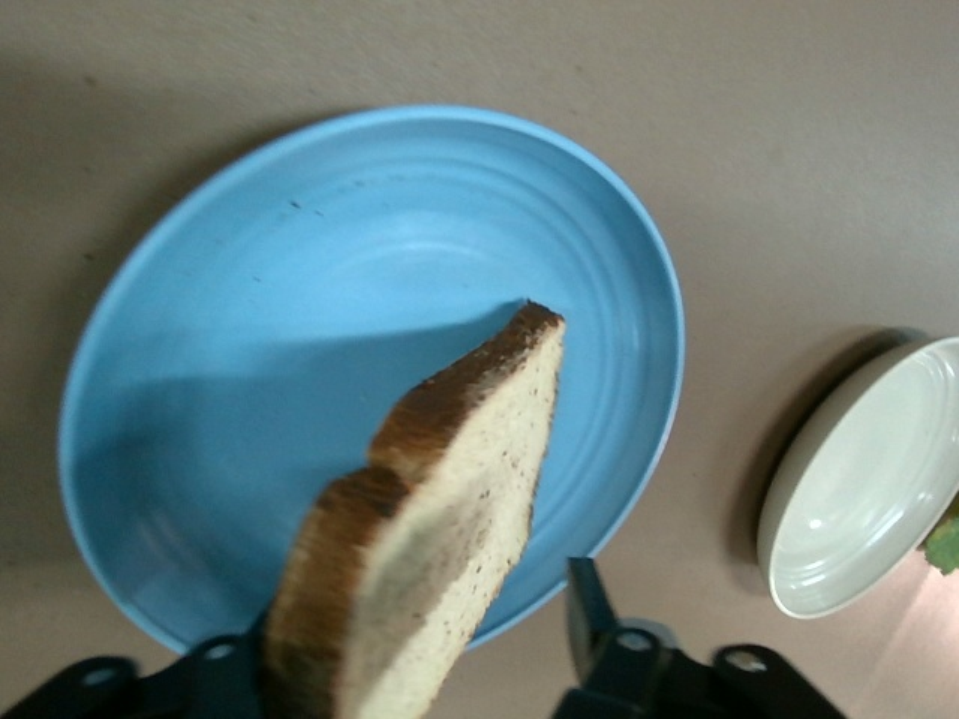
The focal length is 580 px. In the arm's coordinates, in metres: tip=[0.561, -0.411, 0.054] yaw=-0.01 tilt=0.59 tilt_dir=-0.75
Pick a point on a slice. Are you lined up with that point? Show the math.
Slice: pixel (408, 547)
Going straight down, the gripper lands at: (447, 585)
Offset right in the picture ≈ -0.017 m
Offset up in the picture ≈ 0.042 m
Picture right, in the arm's axes = (cos(yaw), sin(yaw)) = (cos(-0.01), sin(-0.01)) = (1.000, -0.010)
Picture up, in the arm's axes = (-sin(yaw), cos(yaw)) = (0.010, 1.000)
Move = offset right × picture right + offset up × picture up = -0.017 × (1.000, -0.010) + 0.042 × (0.010, 1.000) = (-0.017, 0.042) m
Target = tip + move = (0.561, -0.411) + (-0.017, 0.042) = (0.544, -0.369) m
Distance to move = √((-0.017)² + 0.042²) = 0.045 m
Lined up (within 0.02 m)? 0.045 ≥ 0.02, so no
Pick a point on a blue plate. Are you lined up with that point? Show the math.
Blue plate: pixel (364, 247)
Going straight down, the gripper lands at: (447, 585)
Offset right in the picture ≈ 0.001 m
Offset up in the picture ≈ 0.084 m
Picture right, in the arm's axes = (cos(yaw), sin(yaw)) = (cos(-0.01), sin(-0.01)) = (1.000, -0.010)
Picture up, in the arm's axes = (-sin(yaw), cos(yaw)) = (0.010, 1.000)
Move = offset right × picture right + offset up × picture up = 0.001 × (1.000, -0.010) + 0.084 × (0.010, 1.000) = (0.002, 0.084) m
Target = tip + move = (0.561, -0.411) + (0.002, 0.084) = (0.563, -0.327) m
Distance to move = √(0.002² + 0.084²) = 0.084 m
Lined up (within 0.02 m)? 0.084 ≥ 0.02, so no
